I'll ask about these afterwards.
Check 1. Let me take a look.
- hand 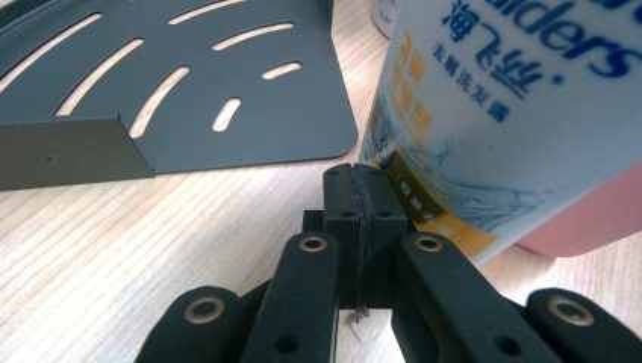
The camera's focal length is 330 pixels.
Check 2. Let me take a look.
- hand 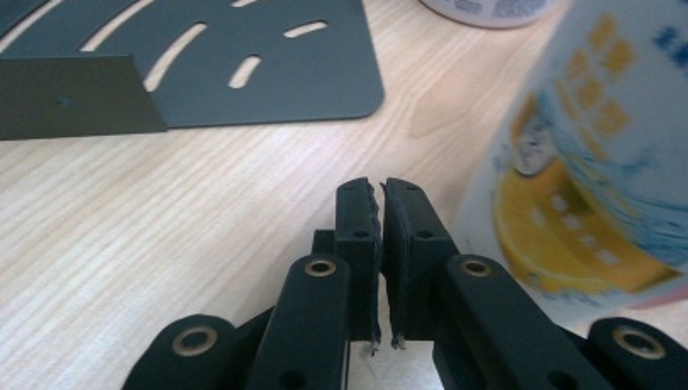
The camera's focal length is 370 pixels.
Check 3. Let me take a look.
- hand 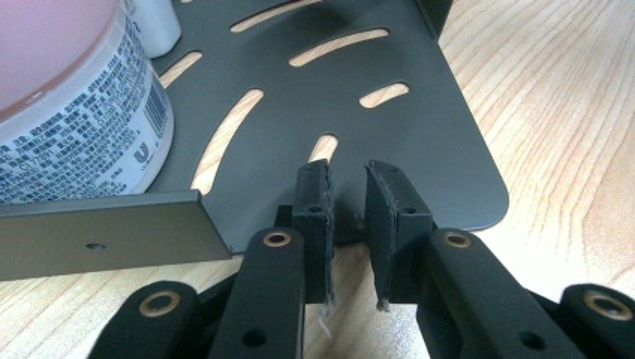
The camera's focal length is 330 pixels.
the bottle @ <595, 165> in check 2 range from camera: 70 millimetres
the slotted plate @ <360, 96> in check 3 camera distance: 144 millimetres
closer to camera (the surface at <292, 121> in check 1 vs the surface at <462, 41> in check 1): the surface at <462, 41> in check 1
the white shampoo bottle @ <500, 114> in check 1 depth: 67 millimetres
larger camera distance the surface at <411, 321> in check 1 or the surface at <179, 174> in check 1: the surface at <179, 174> in check 1
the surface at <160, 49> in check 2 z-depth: 185 millimetres
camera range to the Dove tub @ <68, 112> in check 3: 76 millimetres
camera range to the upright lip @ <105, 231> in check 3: 79 millimetres
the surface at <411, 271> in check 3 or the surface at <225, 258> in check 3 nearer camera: the surface at <411, 271> in check 3
